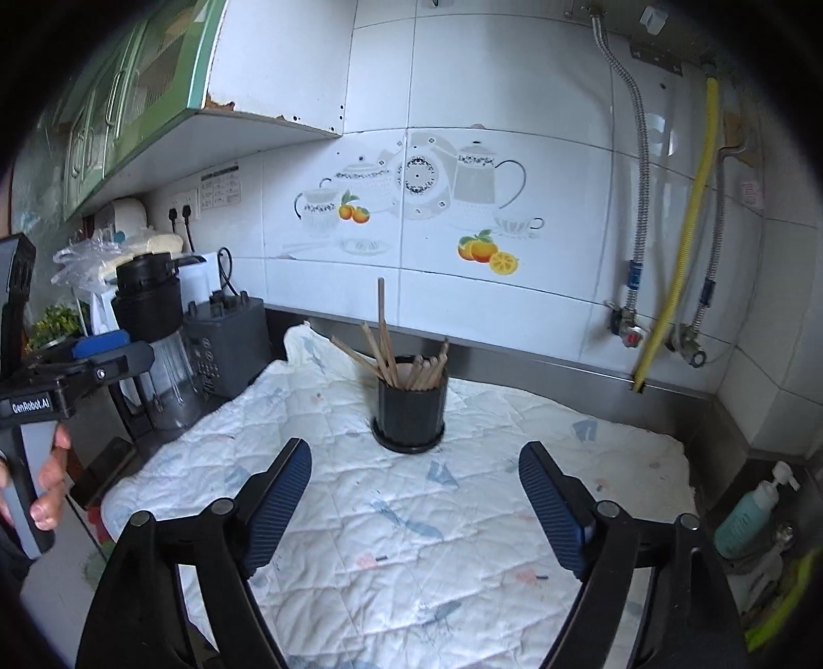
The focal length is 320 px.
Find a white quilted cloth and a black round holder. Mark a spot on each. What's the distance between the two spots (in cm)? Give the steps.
White quilted cloth: at (404, 561), depth ≈ 29.2 cm
Black round holder: at (410, 426), depth ≈ 43.3 cm
Difference across the image ≈ 12.6 cm
Depth difference = 43.3 - 29.2 = 14.1 cm
Distance = √(difference across the image² + depth difference²) = √(12.6² + 14.1²) = 18.9 cm
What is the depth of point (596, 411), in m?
0.482
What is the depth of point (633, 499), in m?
0.343
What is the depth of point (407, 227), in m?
0.502
